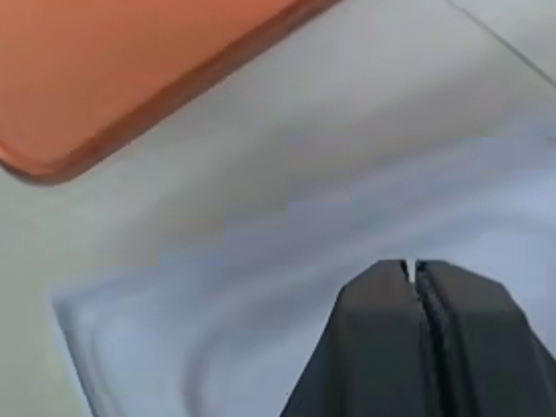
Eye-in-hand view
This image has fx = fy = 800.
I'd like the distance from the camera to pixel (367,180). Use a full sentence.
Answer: In camera coordinates, pixel (367,180) has a depth of 26.5 centimetres.
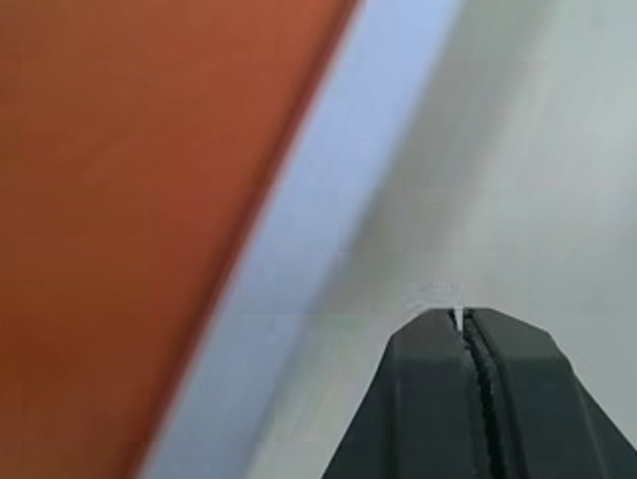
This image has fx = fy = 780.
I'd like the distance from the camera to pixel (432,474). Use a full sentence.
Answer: In camera coordinates, pixel (432,474) has a depth of 6.4 centimetres.
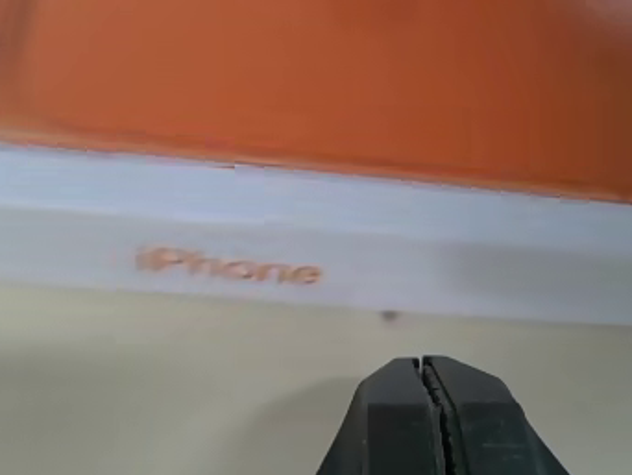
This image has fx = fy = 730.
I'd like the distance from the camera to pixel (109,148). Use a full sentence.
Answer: In camera coordinates, pixel (109,148) has a depth of 10.0 centimetres.
